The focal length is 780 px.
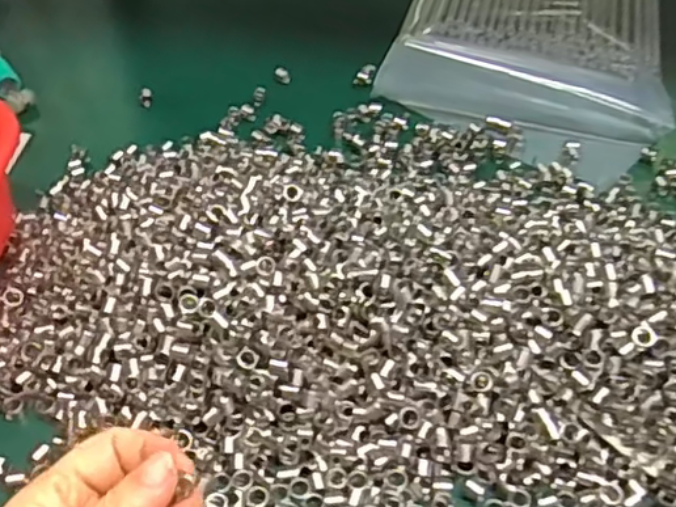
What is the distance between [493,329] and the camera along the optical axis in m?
0.390

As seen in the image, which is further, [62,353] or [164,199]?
[164,199]

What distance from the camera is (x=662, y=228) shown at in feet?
1.524

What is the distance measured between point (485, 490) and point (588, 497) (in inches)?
1.81

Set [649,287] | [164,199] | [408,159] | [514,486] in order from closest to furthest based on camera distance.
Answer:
[514,486]
[649,287]
[164,199]
[408,159]

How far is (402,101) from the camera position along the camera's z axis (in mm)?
595

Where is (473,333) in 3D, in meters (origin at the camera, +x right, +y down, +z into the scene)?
(0.067, 0.040, 0.389)

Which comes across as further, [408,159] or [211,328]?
[408,159]

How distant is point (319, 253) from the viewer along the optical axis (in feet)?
1.344

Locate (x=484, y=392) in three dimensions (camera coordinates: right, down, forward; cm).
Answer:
(7.0, 6.7, 37.6)

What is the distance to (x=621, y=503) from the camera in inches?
13.87

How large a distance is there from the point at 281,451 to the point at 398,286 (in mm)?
101

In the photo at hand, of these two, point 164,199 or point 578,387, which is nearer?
point 578,387

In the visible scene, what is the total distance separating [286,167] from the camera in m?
0.519

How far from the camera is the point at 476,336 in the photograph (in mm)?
389

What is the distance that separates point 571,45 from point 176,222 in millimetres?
352

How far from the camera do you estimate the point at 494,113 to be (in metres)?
0.581

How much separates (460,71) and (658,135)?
0.485ft

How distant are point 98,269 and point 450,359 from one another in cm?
19.3

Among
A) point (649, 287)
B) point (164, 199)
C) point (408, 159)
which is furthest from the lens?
point (408, 159)

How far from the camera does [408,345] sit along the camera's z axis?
380 millimetres

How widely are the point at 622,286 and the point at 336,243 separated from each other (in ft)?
0.490

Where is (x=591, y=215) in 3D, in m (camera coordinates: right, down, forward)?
(0.151, -0.023, 0.472)
